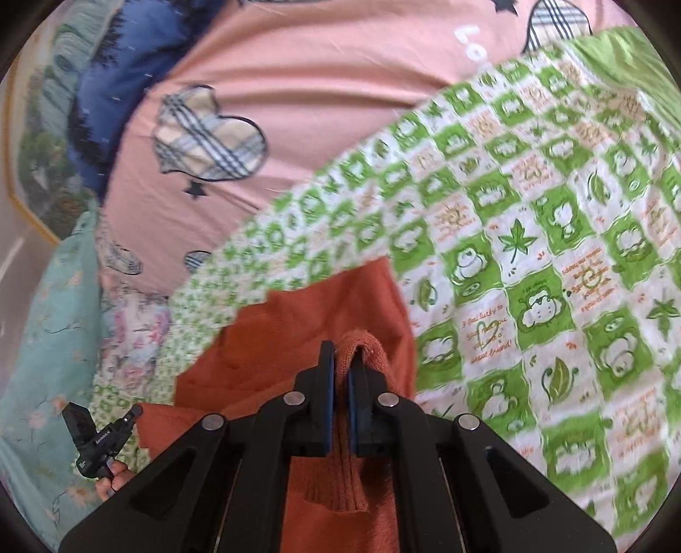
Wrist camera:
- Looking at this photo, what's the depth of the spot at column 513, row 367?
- 12.3cm
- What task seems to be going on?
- Folding or arranging a garment
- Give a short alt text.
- Two black grippers handling an orange garment on a patterned bed.
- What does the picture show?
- A black gripper pinches a rust-orange ribbed garment on a bed with a green-and-white patterned cover, while another gripper holds the garment at the left.
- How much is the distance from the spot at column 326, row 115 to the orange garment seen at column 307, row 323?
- 26.4cm
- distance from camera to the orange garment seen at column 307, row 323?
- 26.8cm
